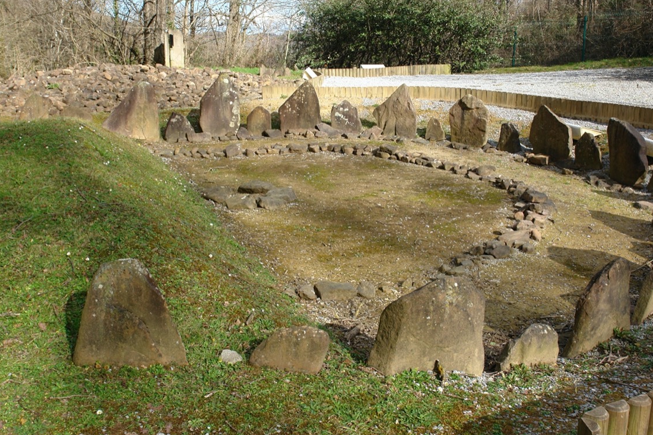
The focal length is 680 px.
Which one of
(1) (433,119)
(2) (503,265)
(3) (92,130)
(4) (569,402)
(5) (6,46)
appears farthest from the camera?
(5) (6,46)

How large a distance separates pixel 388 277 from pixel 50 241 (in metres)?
2.85

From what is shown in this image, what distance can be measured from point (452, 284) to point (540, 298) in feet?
6.54

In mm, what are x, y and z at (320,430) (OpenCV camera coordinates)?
(-27, 1075, 3446)

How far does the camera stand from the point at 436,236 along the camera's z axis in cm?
721

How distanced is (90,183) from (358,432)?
12.6 ft

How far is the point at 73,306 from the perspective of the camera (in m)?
4.43

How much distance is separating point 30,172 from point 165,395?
3471 millimetres

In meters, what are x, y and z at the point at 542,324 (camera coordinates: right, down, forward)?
(1.39, 0.69, 4.35)

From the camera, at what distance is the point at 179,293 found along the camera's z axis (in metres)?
4.65

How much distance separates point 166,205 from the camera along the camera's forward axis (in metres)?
6.58

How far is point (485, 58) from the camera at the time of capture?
2438 centimetres

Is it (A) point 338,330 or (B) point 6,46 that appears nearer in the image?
(A) point 338,330

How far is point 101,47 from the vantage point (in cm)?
2053

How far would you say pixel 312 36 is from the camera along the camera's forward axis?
81.7ft

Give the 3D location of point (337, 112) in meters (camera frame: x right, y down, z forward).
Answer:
(0.20, -1.94, 12.41)

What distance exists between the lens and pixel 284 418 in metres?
3.53

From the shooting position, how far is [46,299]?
4.48 metres

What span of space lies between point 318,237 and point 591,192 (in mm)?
4218

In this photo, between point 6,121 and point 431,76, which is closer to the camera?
point 6,121

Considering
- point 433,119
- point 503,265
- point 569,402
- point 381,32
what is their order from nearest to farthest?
point 569,402 < point 503,265 < point 433,119 < point 381,32

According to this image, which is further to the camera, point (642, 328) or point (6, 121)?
point (6, 121)

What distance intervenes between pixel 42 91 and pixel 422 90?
26.5ft
